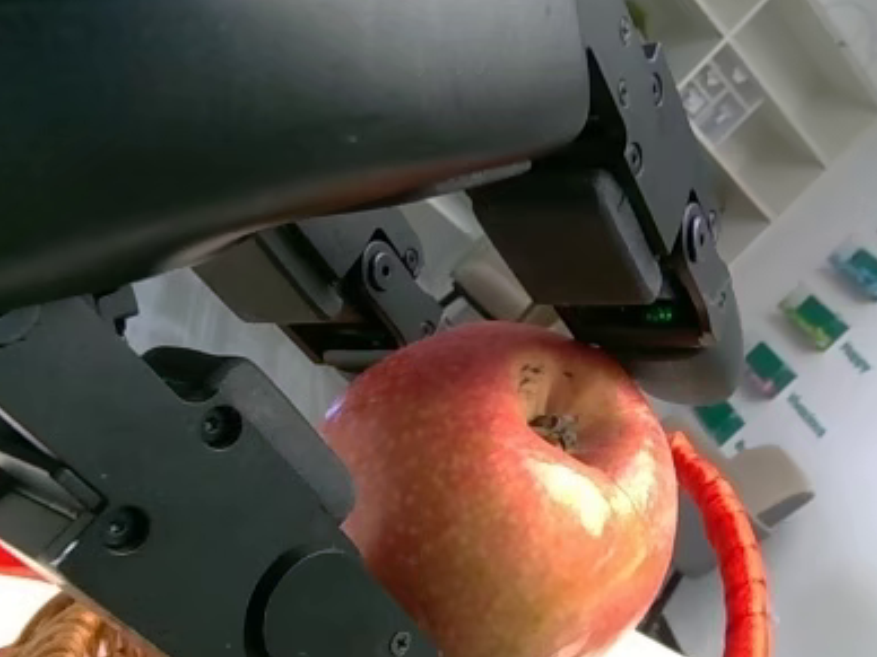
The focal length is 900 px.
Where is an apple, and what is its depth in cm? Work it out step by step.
Pixel: (505, 454)
Opposite edges: (419, 343), (607, 643)
Size in the image = √((607 - 419)² + (643 - 343)²) = 354 px
Real size ≈ 5.8 cm
Depth = focal length × real size / size in the image = 900 × 5.8 / 354 = 14.7 cm
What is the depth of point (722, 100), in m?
3.742
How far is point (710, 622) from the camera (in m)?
2.986
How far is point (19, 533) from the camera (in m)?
0.081
